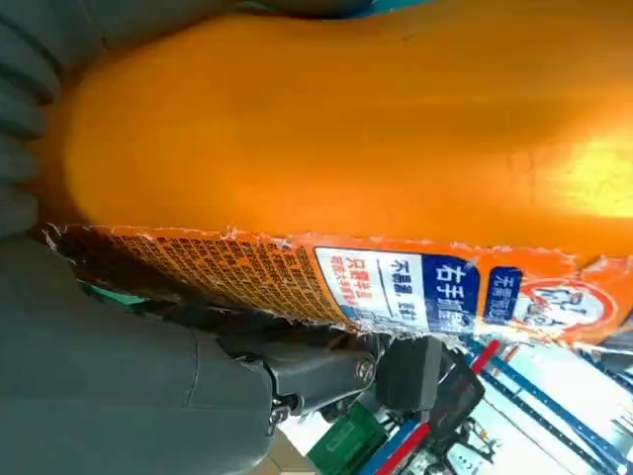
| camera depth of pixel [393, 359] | 93.6 centimetres |
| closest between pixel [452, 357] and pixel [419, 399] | Pixel [419, 399] |
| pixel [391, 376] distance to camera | 92.7 centimetres |
